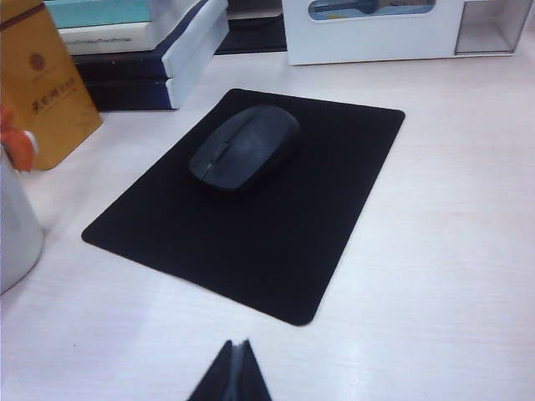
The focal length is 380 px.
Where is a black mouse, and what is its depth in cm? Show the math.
Pixel: (244, 146)
Edge pixels: (201, 180), (289, 113)
Size in the image = sqrt((289 - 201)^2 + (180 - 113)^2) = 111 px
Physical size ≈ 9.0 cm
Depth = focal length * physical size / size in the image = 380 * 9.0 / 111 = 30.8 cm
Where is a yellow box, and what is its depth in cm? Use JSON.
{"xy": [42, 83], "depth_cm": 32.0}
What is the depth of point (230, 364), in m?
0.09
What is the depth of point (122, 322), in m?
0.22
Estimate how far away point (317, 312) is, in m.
0.21
